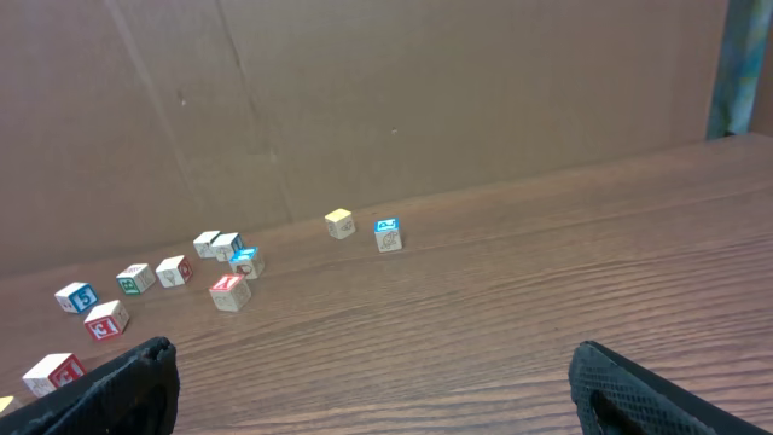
The arm's lateral step to align the jaws with the pale wooden cube at (57, 370) is 12.5in to the left.
In the gripper's camera frame, the direction toward the pale wooden cube at (57, 370) is down.
The approach-axis offset between the TCP and the pale wooden cube at (57, 370) is 8.1in.
